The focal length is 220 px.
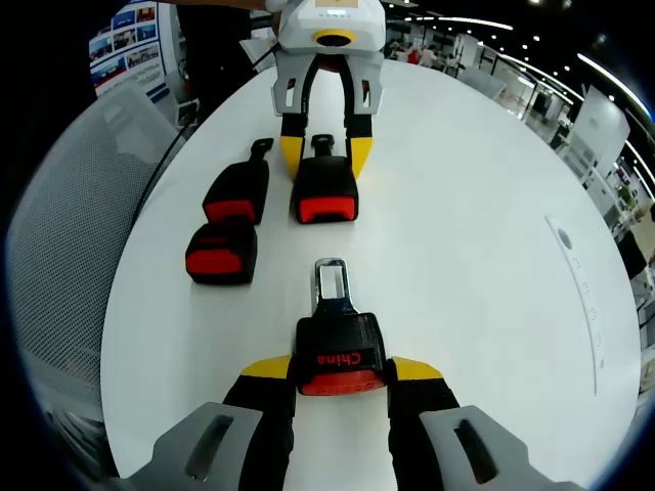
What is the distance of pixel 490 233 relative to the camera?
190 mm

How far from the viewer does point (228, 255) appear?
0.14m

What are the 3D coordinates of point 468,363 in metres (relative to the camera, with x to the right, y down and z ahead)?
(0.100, 0.083, 0.124)

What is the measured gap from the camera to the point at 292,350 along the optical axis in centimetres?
13.1

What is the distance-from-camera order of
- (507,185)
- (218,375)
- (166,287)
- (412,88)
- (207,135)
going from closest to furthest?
(218,375) < (166,287) < (507,185) < (207,135) < (412,88)

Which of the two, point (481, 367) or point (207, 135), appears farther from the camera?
point (207, 135)

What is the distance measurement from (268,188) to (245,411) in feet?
0.66

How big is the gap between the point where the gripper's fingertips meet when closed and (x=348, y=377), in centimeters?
2.7

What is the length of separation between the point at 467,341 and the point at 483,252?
0.09m

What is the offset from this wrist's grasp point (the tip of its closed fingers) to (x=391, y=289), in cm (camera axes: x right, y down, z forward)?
(3.8, -3.4, 3.0)

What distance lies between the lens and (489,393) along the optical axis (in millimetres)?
109

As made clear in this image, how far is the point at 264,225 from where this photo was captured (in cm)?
18.5

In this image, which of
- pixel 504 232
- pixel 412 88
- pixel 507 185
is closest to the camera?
pixel 504 232

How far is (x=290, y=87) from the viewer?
15.4 cm

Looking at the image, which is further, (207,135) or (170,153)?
(207,135)

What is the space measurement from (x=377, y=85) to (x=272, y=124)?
20.5 cm

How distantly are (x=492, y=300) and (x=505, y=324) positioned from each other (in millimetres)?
26

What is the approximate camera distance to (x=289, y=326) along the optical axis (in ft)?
0.46

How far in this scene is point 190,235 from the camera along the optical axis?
17.8 centimetres

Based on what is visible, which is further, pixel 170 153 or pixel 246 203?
pixel 170 153

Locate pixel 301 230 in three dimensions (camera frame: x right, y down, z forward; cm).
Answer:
(-2.8, -1.9, 18.2)

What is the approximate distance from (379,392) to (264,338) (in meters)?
0.09

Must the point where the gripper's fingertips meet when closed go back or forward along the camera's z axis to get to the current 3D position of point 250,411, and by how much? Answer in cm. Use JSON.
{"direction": "back", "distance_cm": 7.1}

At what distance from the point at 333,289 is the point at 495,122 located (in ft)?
2.37

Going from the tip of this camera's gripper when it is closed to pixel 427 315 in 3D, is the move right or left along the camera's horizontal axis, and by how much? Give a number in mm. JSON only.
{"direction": "right", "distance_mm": 65}

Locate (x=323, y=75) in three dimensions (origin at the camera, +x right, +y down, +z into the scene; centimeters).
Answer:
(-3.4, -57.0, 52.0)

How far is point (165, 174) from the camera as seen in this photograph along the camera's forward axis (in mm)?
236
